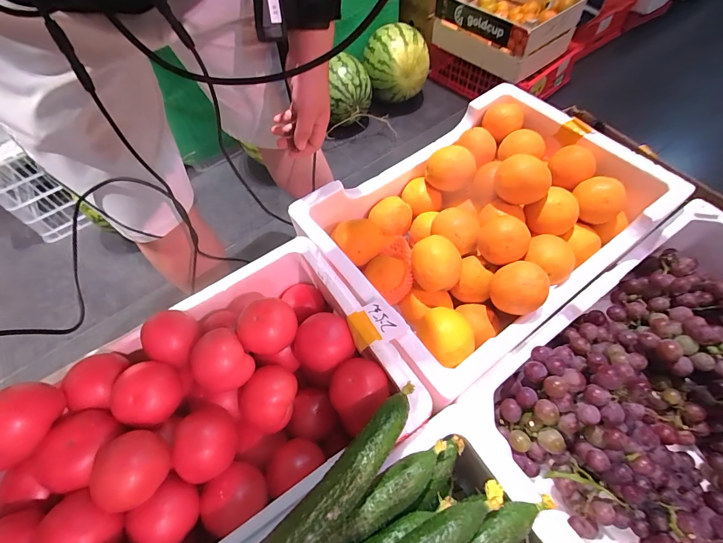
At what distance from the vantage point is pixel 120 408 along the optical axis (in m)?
0.360

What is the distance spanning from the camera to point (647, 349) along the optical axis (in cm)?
48.7

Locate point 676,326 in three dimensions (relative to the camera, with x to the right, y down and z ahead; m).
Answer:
(0.438, 0.076, 0.484)

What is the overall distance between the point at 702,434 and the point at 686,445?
0.084 ft

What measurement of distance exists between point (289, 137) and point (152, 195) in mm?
217

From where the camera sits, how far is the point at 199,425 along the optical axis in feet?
1.203

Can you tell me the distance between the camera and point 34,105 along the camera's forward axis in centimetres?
38.1

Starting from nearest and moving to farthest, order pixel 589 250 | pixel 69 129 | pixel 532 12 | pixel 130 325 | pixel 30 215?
1. pixel 69 129
2. pixel 589 250
3. pixel 130 325
4. pixel 30 215
5. pixel 532 12

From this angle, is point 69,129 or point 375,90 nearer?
point 69,129

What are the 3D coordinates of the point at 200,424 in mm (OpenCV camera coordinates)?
(-169, 161, 368)

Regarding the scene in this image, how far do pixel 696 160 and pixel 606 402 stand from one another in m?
1.662

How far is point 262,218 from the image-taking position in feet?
3.920

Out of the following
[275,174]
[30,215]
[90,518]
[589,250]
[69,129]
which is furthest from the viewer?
[30,215]

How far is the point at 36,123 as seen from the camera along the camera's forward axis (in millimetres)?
387

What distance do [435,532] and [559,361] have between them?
25.9 centimetres

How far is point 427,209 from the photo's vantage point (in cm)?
64.5

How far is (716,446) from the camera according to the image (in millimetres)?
462

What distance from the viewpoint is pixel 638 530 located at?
0.405m

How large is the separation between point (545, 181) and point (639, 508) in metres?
0.443

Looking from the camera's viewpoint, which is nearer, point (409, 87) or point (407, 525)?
point (407, 525)

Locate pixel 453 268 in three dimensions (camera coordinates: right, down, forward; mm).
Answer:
(132, -4, 500)

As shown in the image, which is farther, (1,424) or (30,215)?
(30,215)

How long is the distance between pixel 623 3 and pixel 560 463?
7.487 ft
